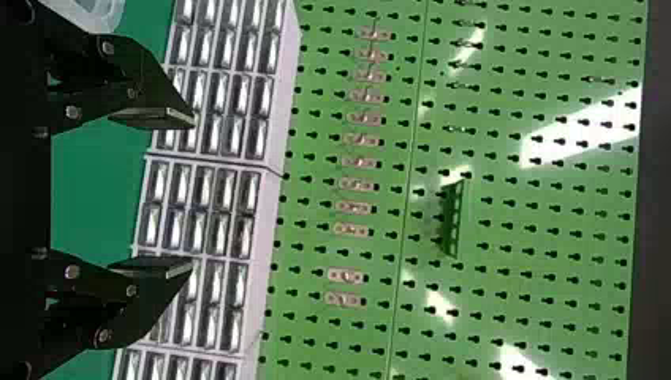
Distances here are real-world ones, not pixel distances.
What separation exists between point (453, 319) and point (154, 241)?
61.5 centimetres

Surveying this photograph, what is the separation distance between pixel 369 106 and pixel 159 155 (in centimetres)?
44.4

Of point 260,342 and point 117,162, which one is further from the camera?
point 260,342

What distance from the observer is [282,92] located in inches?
26.67

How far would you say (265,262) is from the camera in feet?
2.263

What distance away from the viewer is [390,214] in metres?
0.751

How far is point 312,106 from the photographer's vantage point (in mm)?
776

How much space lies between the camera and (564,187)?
0.747m

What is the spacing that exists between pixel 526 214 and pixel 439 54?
0.408m

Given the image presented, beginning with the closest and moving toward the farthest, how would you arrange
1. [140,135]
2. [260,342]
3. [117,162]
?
1. [117,162]
2. [140,135]
3. [260,342]

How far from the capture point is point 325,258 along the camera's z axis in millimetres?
747

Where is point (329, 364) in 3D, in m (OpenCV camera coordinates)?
(-0.015, 0.371, 0.735)

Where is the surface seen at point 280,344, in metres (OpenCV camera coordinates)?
(-0.121, 0.326, 0.734)

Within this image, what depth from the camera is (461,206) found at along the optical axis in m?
0.675

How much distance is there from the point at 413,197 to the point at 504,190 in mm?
200

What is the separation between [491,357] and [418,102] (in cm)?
57.6

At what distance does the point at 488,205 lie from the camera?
0.747m

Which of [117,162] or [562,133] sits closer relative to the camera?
[117,162]

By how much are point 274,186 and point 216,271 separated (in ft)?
0.660

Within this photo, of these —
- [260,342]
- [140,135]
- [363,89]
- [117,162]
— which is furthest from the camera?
[363,89]

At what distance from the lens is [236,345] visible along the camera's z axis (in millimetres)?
585

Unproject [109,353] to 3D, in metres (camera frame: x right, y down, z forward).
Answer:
(-0.385, 0.273, 0.573)

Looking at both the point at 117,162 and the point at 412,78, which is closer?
the point at 117,162
